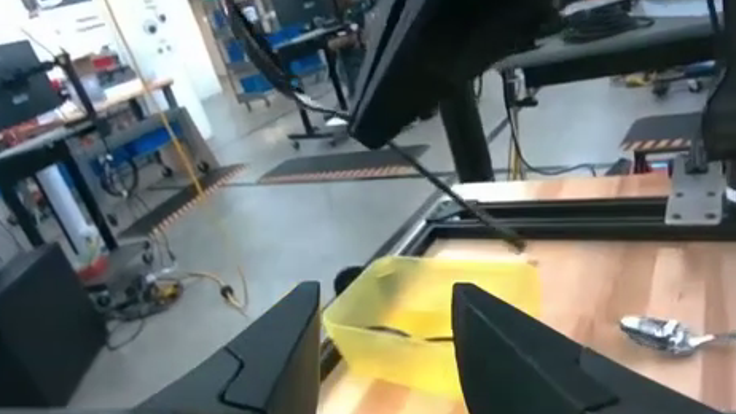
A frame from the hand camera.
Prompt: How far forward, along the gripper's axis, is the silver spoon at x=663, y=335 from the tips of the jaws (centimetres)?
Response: about 26.4 cm

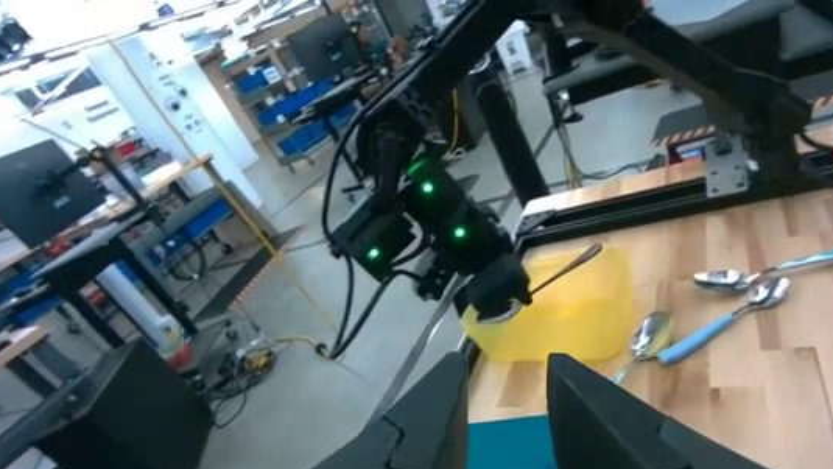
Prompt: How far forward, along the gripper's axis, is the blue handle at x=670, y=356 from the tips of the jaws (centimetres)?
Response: about 34.9 cm

